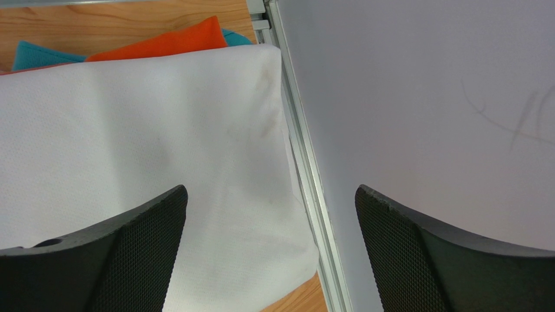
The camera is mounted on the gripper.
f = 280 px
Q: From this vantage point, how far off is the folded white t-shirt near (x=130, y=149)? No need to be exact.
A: 18cm
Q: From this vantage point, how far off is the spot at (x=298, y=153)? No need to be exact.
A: 36cm
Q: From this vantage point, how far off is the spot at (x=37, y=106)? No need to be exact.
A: 16cm
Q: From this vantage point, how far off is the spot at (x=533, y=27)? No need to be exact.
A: 16cm
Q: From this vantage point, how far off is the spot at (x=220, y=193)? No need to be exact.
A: 20cm
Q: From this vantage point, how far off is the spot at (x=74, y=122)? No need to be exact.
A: 17cm
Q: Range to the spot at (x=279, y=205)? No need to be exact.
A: 21cm
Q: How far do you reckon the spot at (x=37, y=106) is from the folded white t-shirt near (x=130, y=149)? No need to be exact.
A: 5cm
